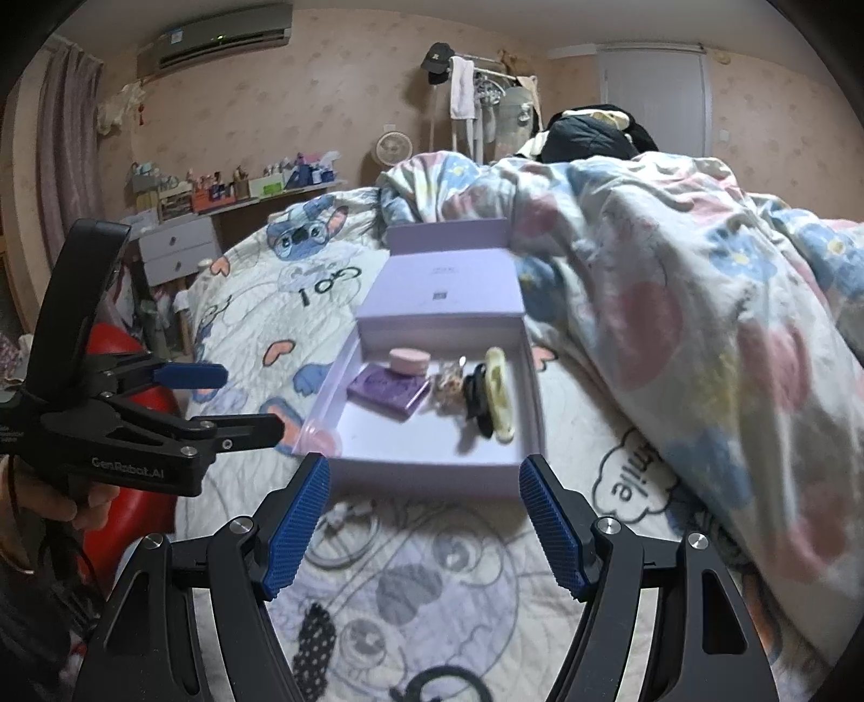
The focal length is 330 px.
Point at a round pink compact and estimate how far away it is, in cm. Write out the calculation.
Pixel: (406, 362)
Endpoints: (389, 359), (429, 364)
Size in pixels = sqrt((429 - 389)**2 + (364 - 359)**2) = 40 px
Physical size ~ 4.7 cm
Depth = focal length * physical size / size in pixels = 330 * 4.7 / 40 = 38.8 cm
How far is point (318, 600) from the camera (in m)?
0.219
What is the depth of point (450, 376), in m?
0.370
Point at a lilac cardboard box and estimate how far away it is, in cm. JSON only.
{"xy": [445, 296], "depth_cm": 44.8}
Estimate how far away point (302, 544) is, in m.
0.078
